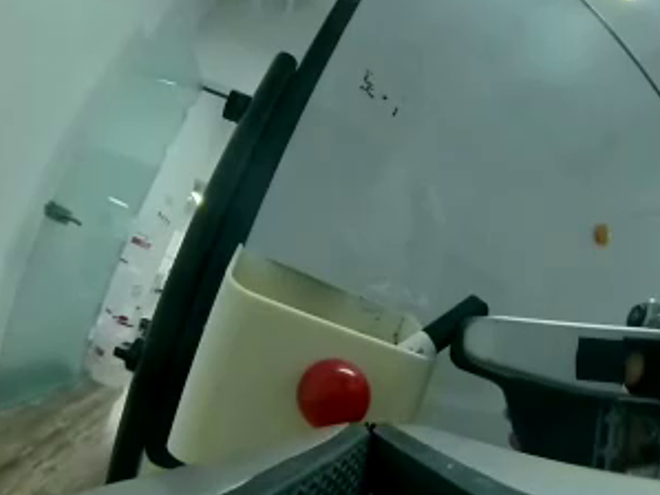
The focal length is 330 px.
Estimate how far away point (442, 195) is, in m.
0.318
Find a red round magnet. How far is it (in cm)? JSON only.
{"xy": [332, 396], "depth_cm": 13.3}
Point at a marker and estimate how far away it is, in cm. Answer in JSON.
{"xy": [455, 319], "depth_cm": 18.3}
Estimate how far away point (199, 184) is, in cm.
246.3
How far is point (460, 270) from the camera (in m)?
0.320
